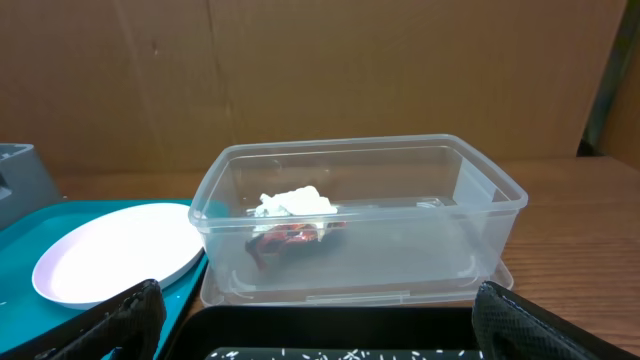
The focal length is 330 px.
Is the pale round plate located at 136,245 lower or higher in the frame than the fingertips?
In the frame, the pale round plate located at 136,245 appears higher than the fingertips.

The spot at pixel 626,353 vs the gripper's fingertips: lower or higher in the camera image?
The spot at pixel 626,353 is lower in the camera image.

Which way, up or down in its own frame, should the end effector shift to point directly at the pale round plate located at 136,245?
It's down in the gripper's frame.

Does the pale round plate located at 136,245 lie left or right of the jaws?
My answer: left.

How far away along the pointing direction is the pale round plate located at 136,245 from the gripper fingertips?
Estimated 26.4 cm.

